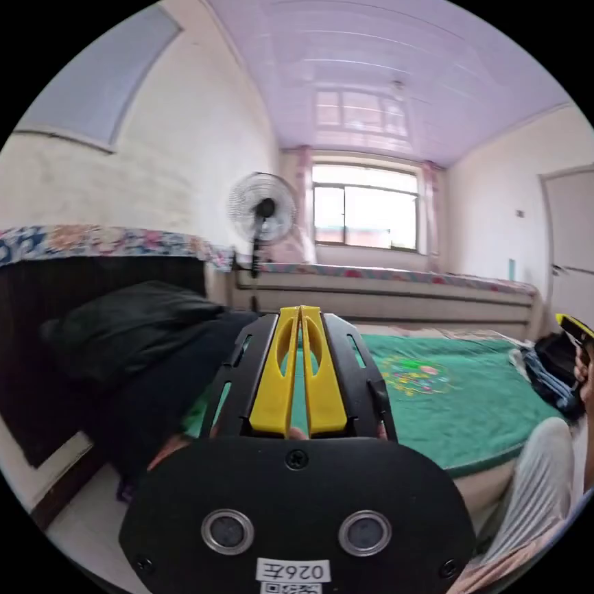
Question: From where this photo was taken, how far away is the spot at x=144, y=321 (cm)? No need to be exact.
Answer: Around 40 cm

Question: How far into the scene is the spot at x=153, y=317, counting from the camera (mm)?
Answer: Around 428 mm

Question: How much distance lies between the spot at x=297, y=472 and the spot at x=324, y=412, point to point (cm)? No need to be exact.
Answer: Around 3 cm

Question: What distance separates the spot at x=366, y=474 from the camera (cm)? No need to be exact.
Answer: Around 4 cm

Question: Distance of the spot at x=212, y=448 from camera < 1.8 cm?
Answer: Nope

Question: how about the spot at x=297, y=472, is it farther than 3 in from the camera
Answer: Nope

